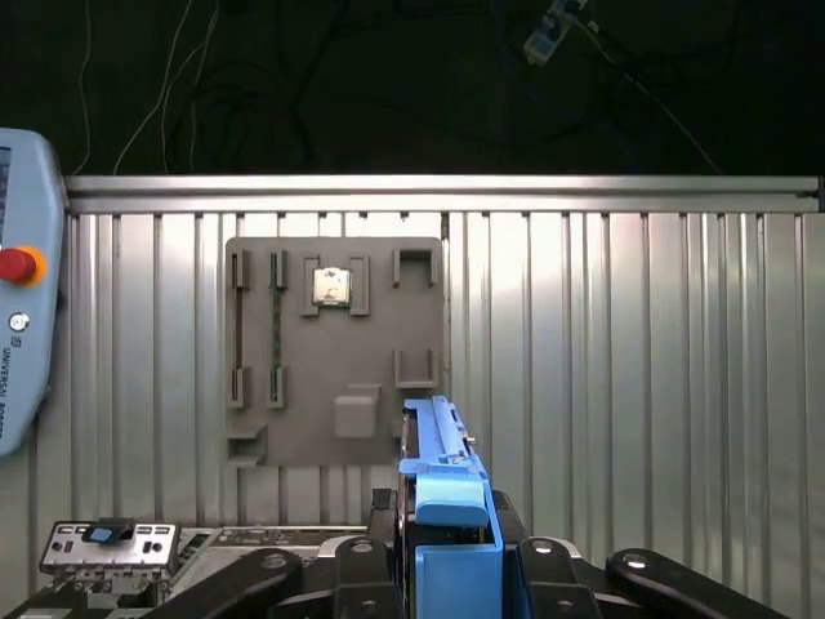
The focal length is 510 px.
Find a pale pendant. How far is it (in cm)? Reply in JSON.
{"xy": [19, 337], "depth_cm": 44.6}
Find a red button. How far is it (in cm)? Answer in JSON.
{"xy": [17, 266], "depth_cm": 42.8}
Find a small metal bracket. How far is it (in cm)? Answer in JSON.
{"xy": [111, 544], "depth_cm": 35.3}
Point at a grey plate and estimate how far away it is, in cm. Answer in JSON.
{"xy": [337, 347], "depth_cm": 48.0}
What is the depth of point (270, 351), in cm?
47.5
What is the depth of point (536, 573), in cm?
10.4
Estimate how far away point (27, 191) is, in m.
0.45
